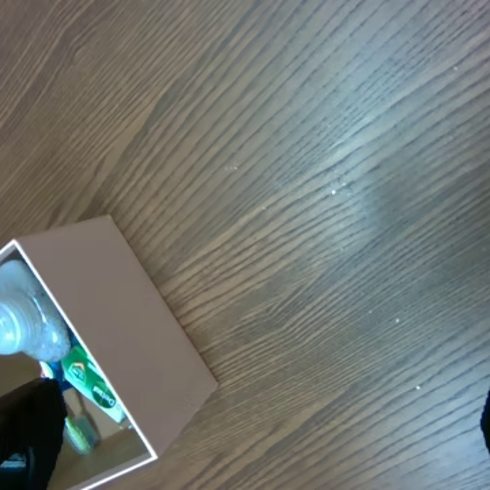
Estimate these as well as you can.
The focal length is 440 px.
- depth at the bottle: 303 mm
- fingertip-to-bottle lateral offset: left by 175 mm
